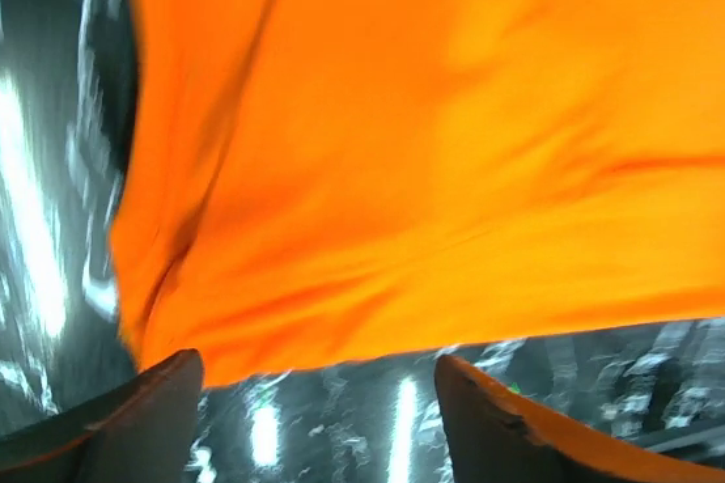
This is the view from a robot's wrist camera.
### From the tips of the fingers, how far forward along the approach axis is the orange cloth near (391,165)? (in m) Tell me briefly.
0.103 m in the pointing direction.

### On which side, left or right, of the fingers is the orange cloth? Tell me briefly.
Right for the orange cloth.

